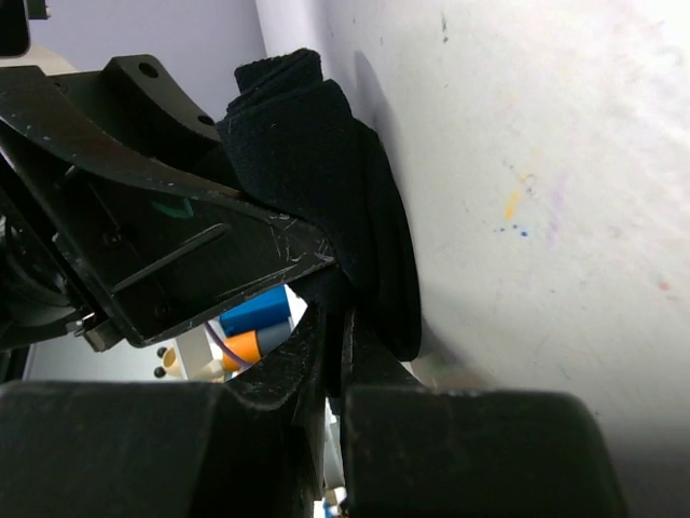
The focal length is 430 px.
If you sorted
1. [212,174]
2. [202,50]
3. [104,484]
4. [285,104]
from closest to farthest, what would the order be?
[104,484]
[285,104]
[212,174]
[202,50]

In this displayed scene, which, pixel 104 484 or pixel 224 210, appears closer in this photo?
pixel 104 484

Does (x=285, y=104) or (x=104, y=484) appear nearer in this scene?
(x=104, y=484)

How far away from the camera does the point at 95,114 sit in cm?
16.2

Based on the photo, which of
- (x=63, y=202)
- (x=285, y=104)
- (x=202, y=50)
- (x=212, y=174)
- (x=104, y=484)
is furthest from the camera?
(x=202, y=50)

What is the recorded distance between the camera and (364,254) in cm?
11.7

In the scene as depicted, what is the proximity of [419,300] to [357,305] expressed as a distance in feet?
0.07

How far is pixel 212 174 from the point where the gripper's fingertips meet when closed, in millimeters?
70

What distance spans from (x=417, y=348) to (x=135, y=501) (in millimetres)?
107

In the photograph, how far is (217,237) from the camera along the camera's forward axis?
13.2 cm

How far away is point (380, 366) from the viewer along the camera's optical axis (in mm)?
87

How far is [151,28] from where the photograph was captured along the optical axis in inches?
21.55

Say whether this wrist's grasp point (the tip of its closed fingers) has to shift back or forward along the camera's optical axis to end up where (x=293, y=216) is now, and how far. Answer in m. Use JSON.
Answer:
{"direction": "back", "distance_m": 0.030}

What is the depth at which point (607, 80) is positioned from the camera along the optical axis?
0.123ft

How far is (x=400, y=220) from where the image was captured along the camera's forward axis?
113 mm

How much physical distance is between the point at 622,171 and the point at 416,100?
5.1 centimetres

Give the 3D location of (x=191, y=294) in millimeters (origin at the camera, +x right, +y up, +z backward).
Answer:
(-56, -13, -146)

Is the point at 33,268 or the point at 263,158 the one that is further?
the point at 33,268

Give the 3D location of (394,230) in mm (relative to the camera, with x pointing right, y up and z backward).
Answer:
(11, 7, -115)

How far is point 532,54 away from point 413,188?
0.05 meters

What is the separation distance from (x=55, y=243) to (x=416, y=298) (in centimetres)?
12.1

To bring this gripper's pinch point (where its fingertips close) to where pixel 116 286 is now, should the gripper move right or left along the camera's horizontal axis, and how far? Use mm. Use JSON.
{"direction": "left", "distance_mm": 73}

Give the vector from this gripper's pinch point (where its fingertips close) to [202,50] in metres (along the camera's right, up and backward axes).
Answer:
(-0.205, 0.305, -0.434)

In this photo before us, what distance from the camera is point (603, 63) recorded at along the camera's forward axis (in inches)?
1.47

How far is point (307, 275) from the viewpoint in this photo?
0.13 m

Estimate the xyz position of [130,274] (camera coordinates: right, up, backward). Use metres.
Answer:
(-0.076, -0.006, -0.143)
